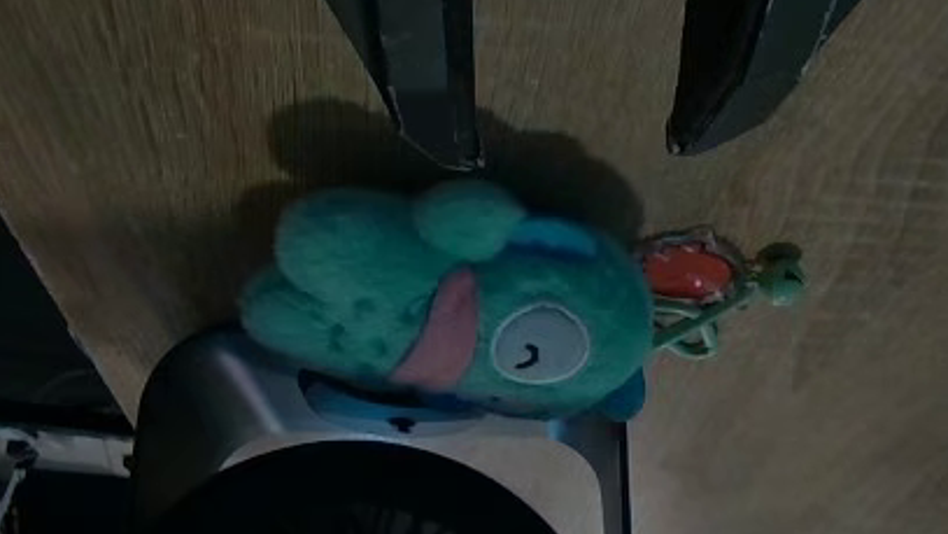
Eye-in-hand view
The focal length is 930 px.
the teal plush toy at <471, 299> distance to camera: 21.5 cm
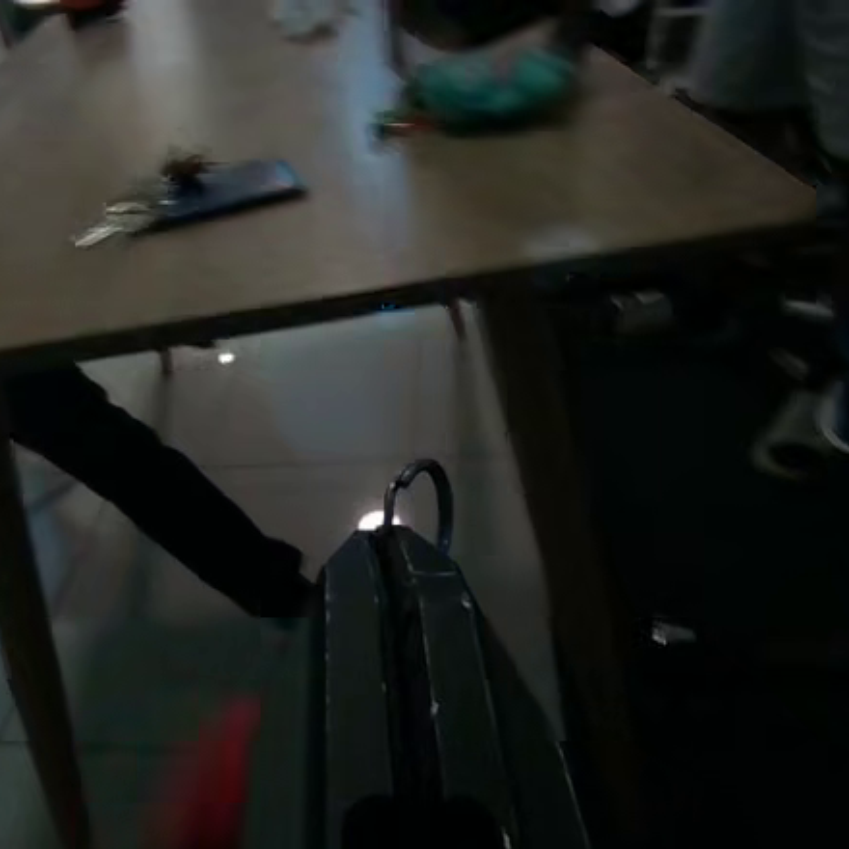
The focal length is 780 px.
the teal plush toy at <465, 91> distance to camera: 47.3 cm
